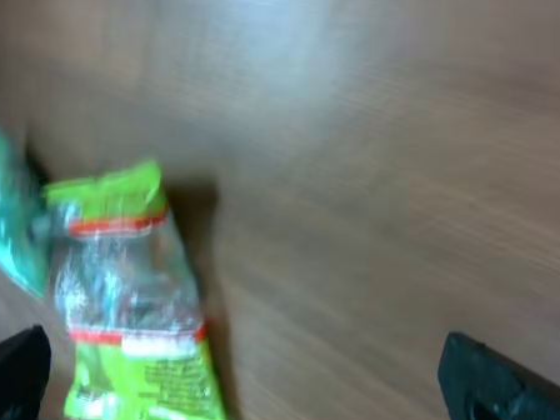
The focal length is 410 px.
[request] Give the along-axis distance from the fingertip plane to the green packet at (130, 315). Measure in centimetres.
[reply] 11.9 cm or so.
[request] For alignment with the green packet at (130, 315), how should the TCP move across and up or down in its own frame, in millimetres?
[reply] Go 69 mm to the left and 91 mm down.
